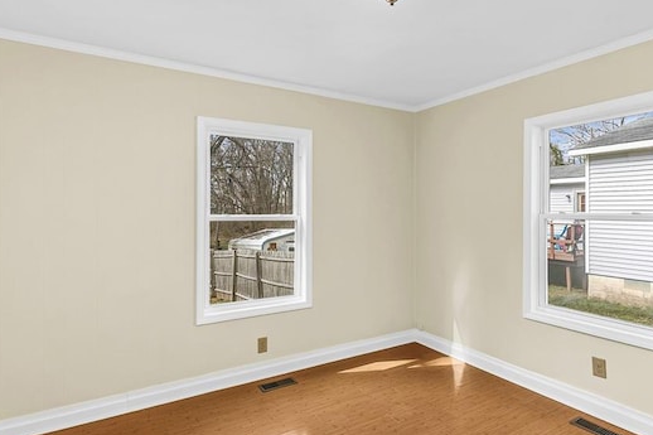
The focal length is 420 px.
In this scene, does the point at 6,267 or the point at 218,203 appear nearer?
the point at 6,267

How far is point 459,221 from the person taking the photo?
3848 mm

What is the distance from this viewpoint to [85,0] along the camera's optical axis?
88.0 inches

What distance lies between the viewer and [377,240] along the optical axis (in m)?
4.16

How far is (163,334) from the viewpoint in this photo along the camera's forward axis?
10.3ft

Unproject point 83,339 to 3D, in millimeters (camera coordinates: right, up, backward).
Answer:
(-1594, -805, -2859)

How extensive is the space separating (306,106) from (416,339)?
258 centimetres

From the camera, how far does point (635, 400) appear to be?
8.40 feet

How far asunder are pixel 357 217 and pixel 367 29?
6.19 ft

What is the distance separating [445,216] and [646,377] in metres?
1.97

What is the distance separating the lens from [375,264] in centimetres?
415

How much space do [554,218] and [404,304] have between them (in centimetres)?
176

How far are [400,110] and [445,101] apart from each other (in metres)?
0.49

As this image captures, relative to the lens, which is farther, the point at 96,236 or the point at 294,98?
the point at 294,98

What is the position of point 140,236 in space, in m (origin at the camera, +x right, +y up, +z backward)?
(-1.31, -0.13, -3.04)

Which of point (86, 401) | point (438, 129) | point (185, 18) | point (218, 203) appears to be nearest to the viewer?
point (185, 18)

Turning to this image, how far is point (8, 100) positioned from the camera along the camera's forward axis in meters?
2.64

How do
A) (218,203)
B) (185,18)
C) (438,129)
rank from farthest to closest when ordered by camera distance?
(438,129) > (218,203) > (185,18)

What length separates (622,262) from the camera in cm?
277

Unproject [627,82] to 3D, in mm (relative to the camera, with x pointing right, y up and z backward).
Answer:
(1924, 863, -2594)

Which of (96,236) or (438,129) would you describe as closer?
(96,236)

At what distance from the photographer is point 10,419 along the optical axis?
2655 mm

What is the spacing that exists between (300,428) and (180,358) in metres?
1.08
